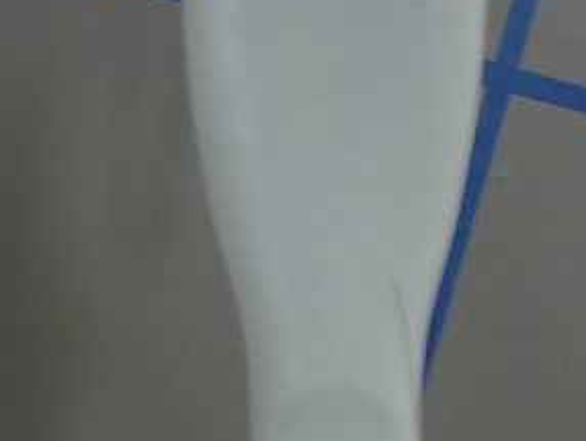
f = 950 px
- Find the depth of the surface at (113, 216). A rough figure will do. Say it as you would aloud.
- Thirty-six centimetres
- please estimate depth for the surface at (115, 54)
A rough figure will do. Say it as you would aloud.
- Thirty-six centimetres
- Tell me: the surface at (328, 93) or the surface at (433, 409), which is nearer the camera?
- The surface at (328, 93)
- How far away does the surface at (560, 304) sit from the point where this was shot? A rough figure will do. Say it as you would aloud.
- Thirty-nine centimetres
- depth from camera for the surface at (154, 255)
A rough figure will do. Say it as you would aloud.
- Thirty-seven centimetres
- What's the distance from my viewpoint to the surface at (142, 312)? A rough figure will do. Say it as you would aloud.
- Thirty-seven centimetres
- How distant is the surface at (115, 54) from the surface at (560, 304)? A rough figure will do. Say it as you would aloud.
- Twenty centimetres
